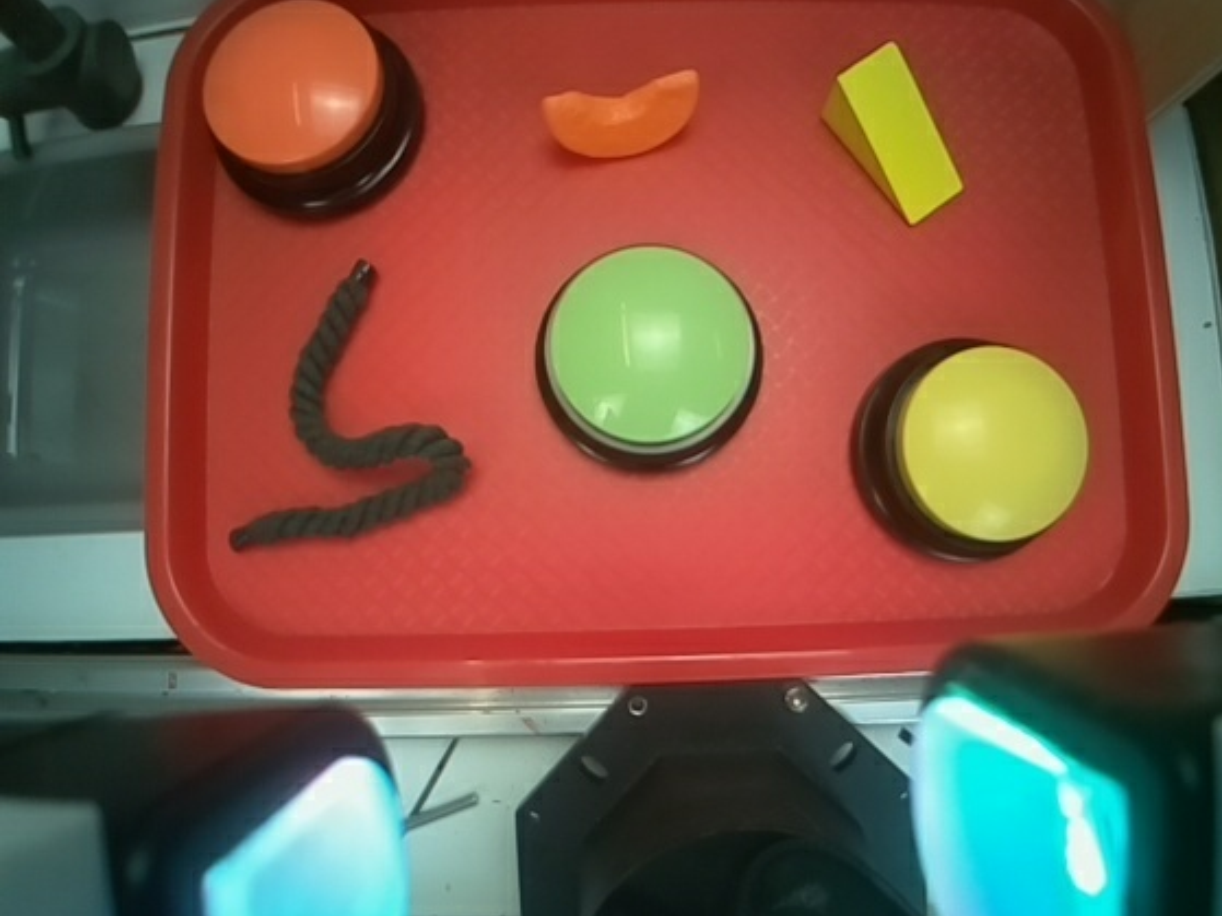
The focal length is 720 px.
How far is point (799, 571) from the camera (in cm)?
29.8
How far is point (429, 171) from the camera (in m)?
0.30
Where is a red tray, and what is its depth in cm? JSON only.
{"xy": [659, 619], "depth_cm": 29.5}
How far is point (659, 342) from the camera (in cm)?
27.4
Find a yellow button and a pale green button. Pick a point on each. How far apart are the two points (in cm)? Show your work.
Yellow button: pixel (989, 444), depth ≈ 26.7 cm
Pale green button: pixel (650, 353), depth ≈ 27.3 cm
Difference in the image plane ≈ 13.2 cm
Depth difference = 27.3 - 26.7 = 0.6 cm
Total distance = sqrt(difference in the image plane^2 + depth difference^2) = sqrt(13.2^2 + 0.6^2) = 13.2 cm
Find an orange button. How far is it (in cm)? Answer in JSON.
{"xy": [296, 84], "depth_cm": 26.6}
